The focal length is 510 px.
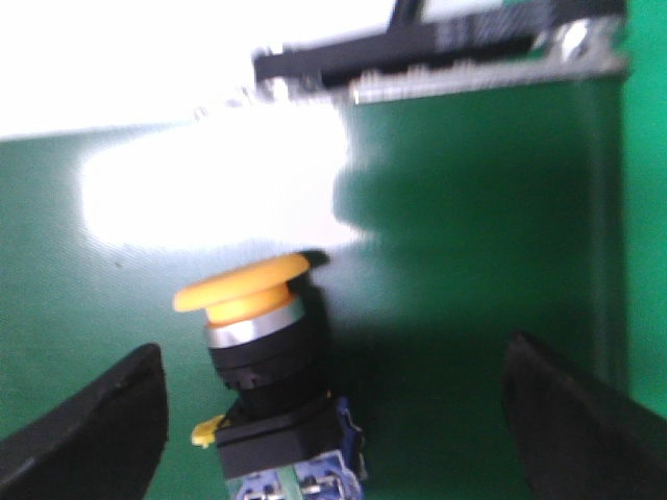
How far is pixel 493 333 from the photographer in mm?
159

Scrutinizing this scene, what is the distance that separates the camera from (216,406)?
17.1cm

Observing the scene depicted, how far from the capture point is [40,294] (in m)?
0.176

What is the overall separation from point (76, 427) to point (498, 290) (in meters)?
0.120

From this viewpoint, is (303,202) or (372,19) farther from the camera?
(372,19)

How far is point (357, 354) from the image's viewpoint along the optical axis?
0.164 meters

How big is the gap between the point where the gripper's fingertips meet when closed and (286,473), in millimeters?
41

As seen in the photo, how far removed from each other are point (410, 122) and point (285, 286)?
0.207 ft

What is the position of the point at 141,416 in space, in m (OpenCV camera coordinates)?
(-0.035, 0.033, 0.097)

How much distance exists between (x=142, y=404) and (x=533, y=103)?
0.132m

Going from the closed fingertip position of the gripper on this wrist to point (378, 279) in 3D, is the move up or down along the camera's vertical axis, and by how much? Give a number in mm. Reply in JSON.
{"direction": "up", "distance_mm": 19}

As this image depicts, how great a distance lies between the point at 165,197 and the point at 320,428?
0.088m

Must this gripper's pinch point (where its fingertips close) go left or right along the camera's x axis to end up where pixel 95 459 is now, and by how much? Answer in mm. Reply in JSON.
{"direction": "left", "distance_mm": 40}

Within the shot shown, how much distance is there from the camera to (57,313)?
17.5cm

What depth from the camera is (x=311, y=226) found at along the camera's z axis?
0.537ft

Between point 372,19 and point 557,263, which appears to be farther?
point 372,19

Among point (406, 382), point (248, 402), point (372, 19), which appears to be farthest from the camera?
point (372, 19)

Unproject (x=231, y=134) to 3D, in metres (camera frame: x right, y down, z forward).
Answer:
(-0.032, -0.033, 0.165)

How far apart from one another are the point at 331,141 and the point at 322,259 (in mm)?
38

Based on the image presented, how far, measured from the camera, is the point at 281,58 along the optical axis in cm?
18.6

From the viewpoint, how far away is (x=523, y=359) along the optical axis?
10.2 centimetres

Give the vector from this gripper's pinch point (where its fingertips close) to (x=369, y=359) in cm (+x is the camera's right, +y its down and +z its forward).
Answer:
(1.0, 0.7, 4.7)

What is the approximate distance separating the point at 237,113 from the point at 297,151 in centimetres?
2.3

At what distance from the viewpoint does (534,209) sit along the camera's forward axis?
0.155 metres

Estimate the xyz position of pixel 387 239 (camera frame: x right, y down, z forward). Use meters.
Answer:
(0.018, 0.000, 0.161)

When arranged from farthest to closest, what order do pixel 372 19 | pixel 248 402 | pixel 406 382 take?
pixel 372 19 > pixel 406 382 > pixel 248 402

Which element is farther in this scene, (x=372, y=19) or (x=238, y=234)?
(x=372, y=19)
